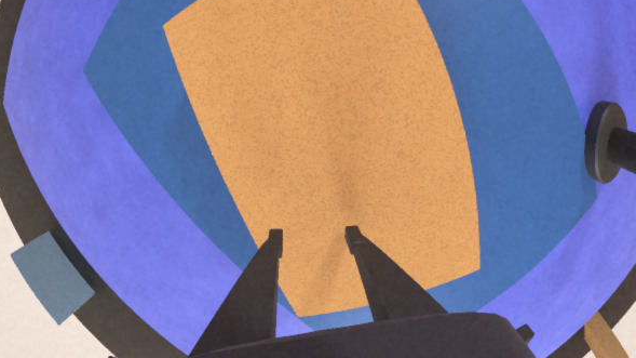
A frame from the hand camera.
**Give me the side offset to point (x=206, y=202), measured from the fingertips. Tell me briefly.**
Estimate: 9 cm to the left.

**Gripper tips nearest to the box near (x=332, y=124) or point (x=116, y=155)? Tell me briefly.**
Looks like the box.

**How far is point (x=571, y=194) from my fingertips? Tell me briefly.**
29 cm.

**After a 4.9 cm push forward along its pointing axis, is the end effector still shy of point (x=206, y=202)? Reply YES or NO.**
YES.

